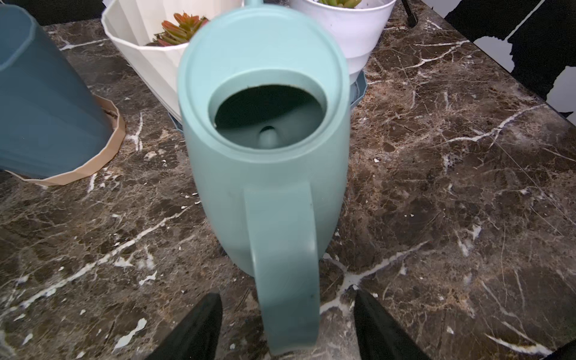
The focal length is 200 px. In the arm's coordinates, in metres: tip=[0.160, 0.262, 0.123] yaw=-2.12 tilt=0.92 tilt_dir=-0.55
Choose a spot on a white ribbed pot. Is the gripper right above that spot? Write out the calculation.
White ribbed pot: pixel (355, 25)
Where the gripper would land: (286, 295)
Error right in the image ≈ 0.074 m
Error up in the image ≈ 0.246 m
Image right, in the arm's axes = (cos(yaw), sin(yaw)) = (cos(-2.12), sin(-2.12)) = (-0.522, -0.853)
Image up, in the arm's axes = (-sin(yaw), cos(yaw)) = (0.853, -0.522)
Move = error right · image right + error up · image up = 0.074 · (-0.522, -0.853) + 0.246 · (0.853, -0.522) = (0.171, -0.192) m
Goal = tip + move = (0.160, 0.262) + (0.171, -0.192) = (0.331, 0.070) m
Distance to move = √(0.171² + (-0.192)²) = 0.257 m
Lined up (within 0.02 m)? 0.257 ≥ 0.02, so no
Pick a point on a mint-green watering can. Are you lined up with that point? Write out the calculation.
Mint-green watering can: pixel (265, 84)
Where the gripper would land: (286, 295)
Error right in the image ≈ -0.012 m
Error up in the image ≈ 0.092 m
Image right, in the arm's axes = (cos(yaw), sin(yaw)) = (cos(-2.12), sin(-2.12)) = (-0.522, -0.853)
Image up, in the arm's axes = (-sin(yaw), cos(yaw)) = (0.853, -0.522)
Move = error right · image right + error up · image up = -0.012 · (-0.522, -0.853) + 0.092 · (0.853, -0.522) = (0.085, -0.038) m
Goal = tip + move = (0.160, 0.262) + (0.085, -0.038) = (0.245, 0.224) m
Distance to move = √(0.085² + (-0.038)²) = 0.093 m
Lined up (within 0.02 m)? 0.093 ≥ 0.02, so no
